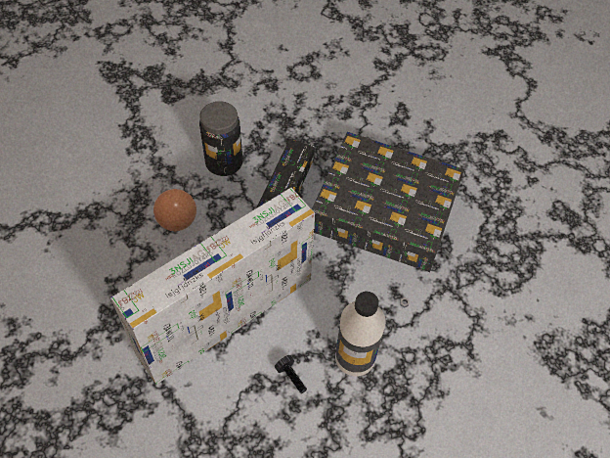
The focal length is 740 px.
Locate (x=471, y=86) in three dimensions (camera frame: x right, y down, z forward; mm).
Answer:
(314, -268, 1383)

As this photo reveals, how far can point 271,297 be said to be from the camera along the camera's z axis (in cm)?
110.6

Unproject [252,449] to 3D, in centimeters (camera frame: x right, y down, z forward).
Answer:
(-7.2, 30.2, 102.1)

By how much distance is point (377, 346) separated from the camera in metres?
1.01

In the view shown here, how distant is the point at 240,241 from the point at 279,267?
0.10 m

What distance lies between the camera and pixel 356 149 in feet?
4.01

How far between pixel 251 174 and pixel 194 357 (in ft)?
1.11

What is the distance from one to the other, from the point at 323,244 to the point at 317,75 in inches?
14.37

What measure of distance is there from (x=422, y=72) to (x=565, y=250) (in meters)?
0.44

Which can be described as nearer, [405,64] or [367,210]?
[367,210]

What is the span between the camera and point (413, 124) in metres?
1.33

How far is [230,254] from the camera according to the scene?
0.96m

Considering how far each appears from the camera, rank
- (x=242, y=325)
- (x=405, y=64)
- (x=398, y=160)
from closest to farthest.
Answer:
(x=242, y=325), (x=398, y=160), (x=405, y=64)

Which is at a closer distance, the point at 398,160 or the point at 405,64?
the point at 398,160

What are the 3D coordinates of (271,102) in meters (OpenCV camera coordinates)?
(-0.061, -0.230, 1.349)

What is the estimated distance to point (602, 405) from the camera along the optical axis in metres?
1.06

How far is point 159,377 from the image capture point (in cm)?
105.5

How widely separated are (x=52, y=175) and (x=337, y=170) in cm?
47.6

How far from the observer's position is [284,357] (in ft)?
3.48

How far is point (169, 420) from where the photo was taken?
1040mm

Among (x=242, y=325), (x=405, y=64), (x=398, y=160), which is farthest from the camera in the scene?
(x=405, y=64)

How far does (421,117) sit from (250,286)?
50.6cm

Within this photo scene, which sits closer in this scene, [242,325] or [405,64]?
[242,325]
